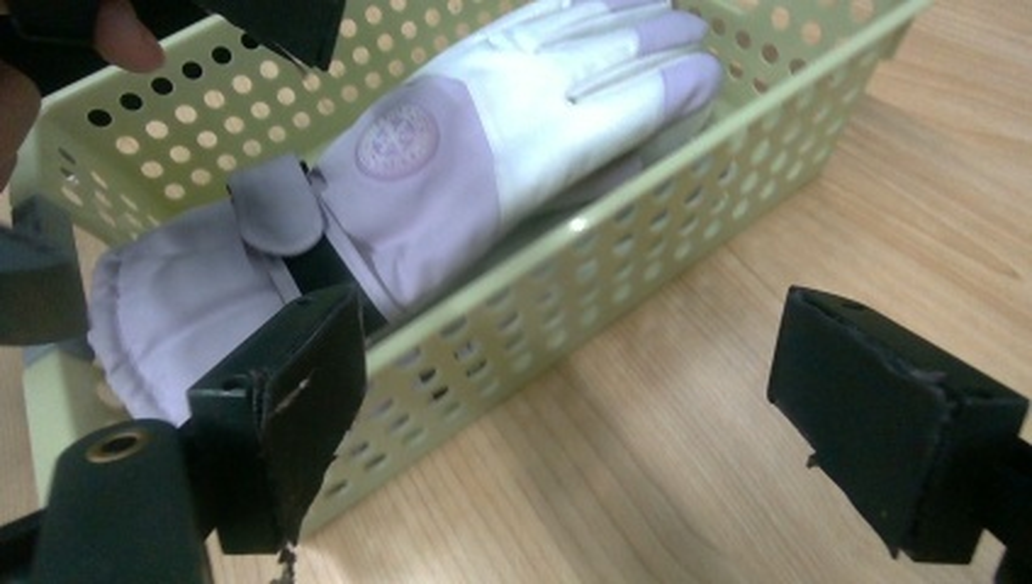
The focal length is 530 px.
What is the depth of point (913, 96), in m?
0.248
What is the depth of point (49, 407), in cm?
14.5
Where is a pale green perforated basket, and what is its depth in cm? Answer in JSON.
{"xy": [137, 144], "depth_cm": 24.8}
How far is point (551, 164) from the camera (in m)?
0.169
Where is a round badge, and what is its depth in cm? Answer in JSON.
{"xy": [400, 139], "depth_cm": 17.9}
